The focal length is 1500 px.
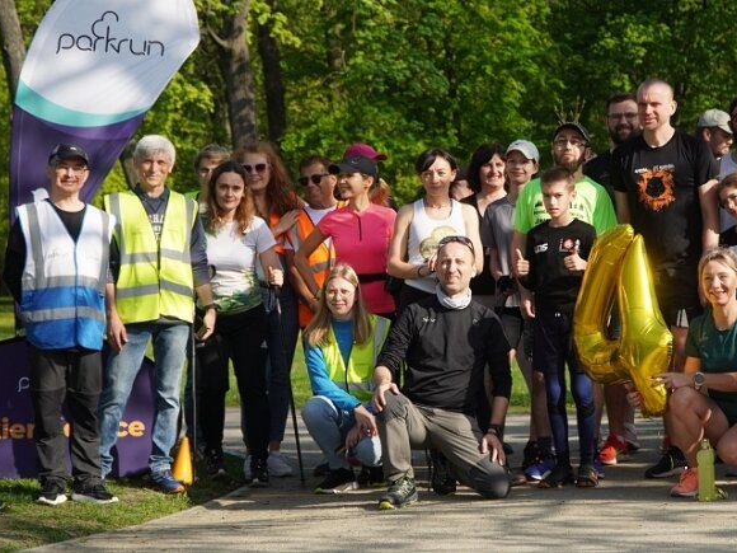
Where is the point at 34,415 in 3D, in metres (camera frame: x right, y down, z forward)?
(-1.95, 0.81, 8.84)

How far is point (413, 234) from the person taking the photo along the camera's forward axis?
30.4ft

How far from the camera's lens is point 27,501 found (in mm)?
8418

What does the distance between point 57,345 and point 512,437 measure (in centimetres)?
418

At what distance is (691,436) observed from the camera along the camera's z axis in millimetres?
8281

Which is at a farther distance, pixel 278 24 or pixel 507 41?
pixel 507 41

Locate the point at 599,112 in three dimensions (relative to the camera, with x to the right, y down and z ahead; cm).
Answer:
(589, -418, 3833)

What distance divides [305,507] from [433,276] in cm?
165

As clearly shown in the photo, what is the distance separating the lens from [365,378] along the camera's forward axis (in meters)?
9.06

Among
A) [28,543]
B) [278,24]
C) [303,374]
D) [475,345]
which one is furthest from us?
[278,24]

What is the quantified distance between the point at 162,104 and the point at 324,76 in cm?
713

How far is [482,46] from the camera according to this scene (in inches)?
1293

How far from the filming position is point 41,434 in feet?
27.8

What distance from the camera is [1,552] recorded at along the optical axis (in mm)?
7181

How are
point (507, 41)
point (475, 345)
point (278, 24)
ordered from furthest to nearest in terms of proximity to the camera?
point (507, 41) > point (278, 24) > point (475, 345)

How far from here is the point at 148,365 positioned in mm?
9395

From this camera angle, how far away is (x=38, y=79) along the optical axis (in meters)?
9.43

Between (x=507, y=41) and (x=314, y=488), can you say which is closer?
(x=314, y=488)

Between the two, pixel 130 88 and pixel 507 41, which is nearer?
pixel 130 88

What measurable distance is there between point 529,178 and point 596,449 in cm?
182

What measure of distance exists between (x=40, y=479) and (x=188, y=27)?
3.09 metres

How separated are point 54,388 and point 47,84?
2.07 meters

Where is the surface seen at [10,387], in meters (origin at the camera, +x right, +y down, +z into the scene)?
(-2.18, 0.67, 9.20)
